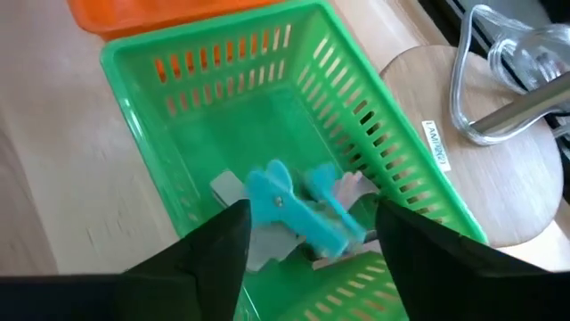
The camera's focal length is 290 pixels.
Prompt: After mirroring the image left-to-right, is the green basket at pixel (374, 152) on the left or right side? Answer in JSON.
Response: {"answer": "left"}

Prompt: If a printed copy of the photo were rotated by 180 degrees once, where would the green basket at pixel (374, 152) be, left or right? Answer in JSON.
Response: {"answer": "left"}

